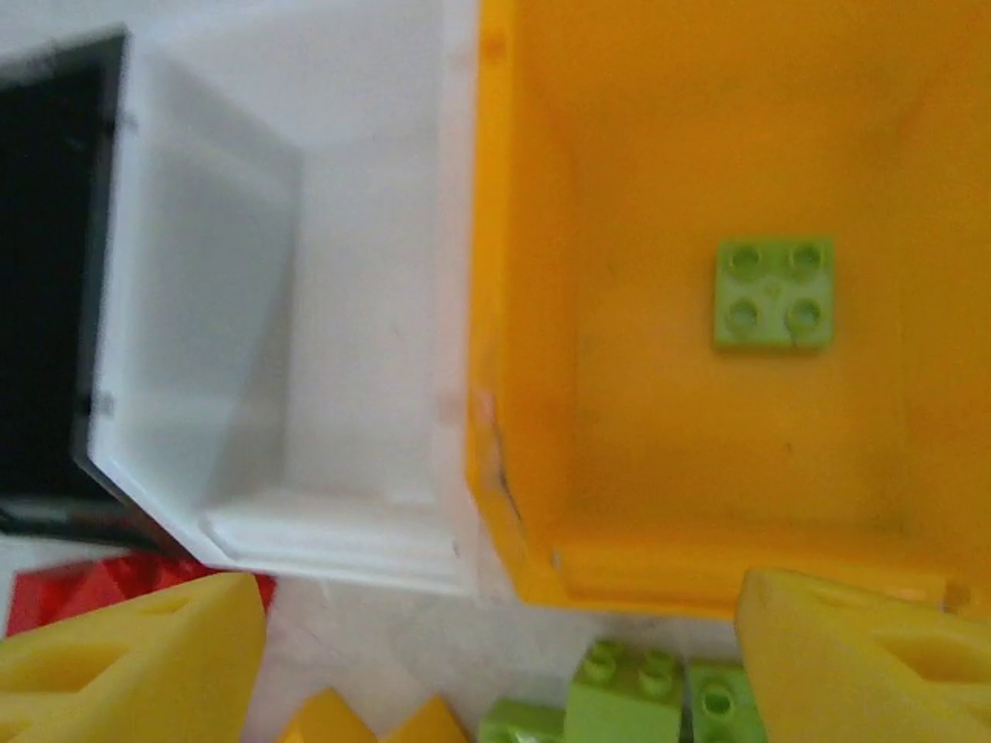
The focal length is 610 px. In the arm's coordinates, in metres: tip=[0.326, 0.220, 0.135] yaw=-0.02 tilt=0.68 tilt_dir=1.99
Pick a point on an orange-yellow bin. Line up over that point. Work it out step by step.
Orange-yellow bin: pixel (513, 310)
Spot straight below the gripper: (586, 542)
Gap right in the picture ~ -0.009 m
Gap up in the picture ~ 0.057 m
Picture right, in the arm's axes = (cos(yaw), sin(yaw)) = (cos(-0.02), sin(-0.02)) = (1.000, -0.020)
Picture up, in the arm's axes = (-sin(yaw), cos(yaw)) = (0.020, 1.000)
Move = gap right * picture right + gap up * picture up = -0.009 * (1.000, -0.020) + 0.057 * (0.020, 1.000) = (-0.008, 0.057) m
New position = tip + move = (0.326, 0.220) + (-0.008, 0.057) = (0.318, 0.277) m
Length of the move = sqrt((-0.008)**2 + 0.057**2) = 0.058 m
Lined up before moving (within 0.02 m)? 0.058 >= 0.02, so no
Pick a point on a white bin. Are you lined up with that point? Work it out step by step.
White bin: pixel (279, 513)
Spot straight below the gripper: (586, 542)
Gap right in the picture ~ -0.104 m
Gap up in the picture ~ 0.005 m
Picture right, in the arm's axes = (cos(yaw), sin(yaw)) = (cos(-0.02), sin(-0.02)) = (1.000, -0.020)
Picture up, in the arm's axes = (-sin(yaw), cos(yaw)) = (0.020, 1.000)
Move = gap right * picture right + gap up * picture up = -0.104 * (1.000, -0.020) + 0.005 * (0.020, 1.000) = (-0.104, 0.007) m
New position = tip + move = (0.326, 0.220) + (-0.104, 0.007) = (0.222, 0.227) m
Length of the move = sqrt((-0.104)**2 + 0.007**2) = 0.104 m
Lined up (within 0.02 m)? 0.104 >= 0.02, so no
